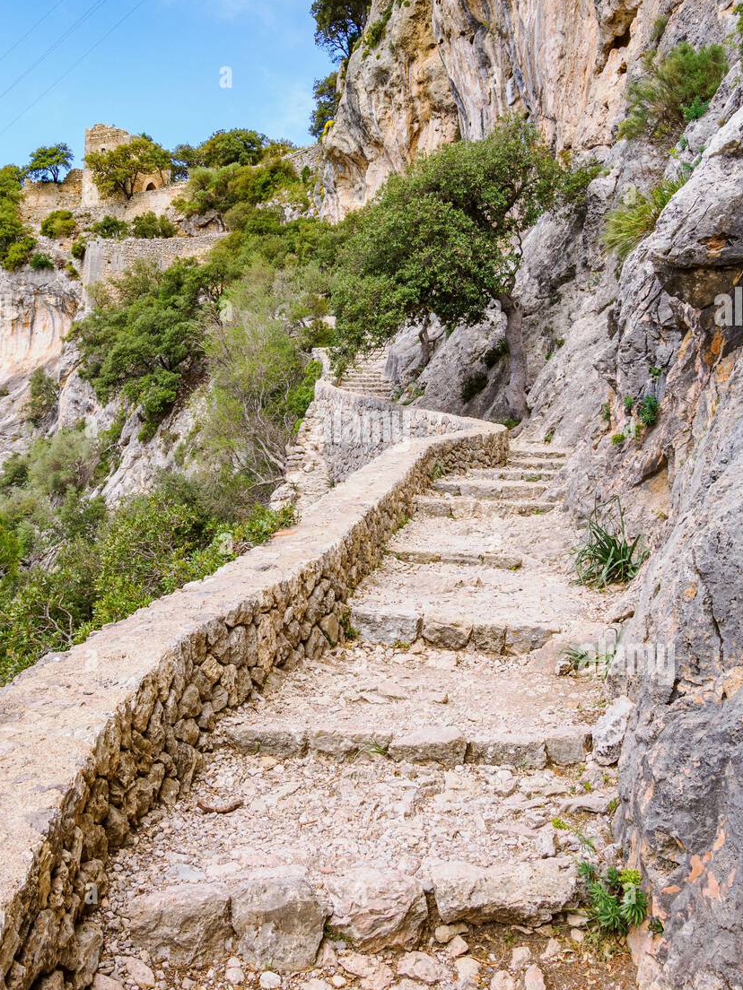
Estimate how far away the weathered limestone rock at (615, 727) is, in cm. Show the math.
Endpoints: (621, 696), (600, 765)
True size ≈ 38.4 cm
Apparent size = √((621 − 600)² + (765 − 696)²) = 72 px
Focal length ≈ 700 px
Distance = focal length × true size / apparent size = 700 × 38.4 / 72 = 373.3 cm
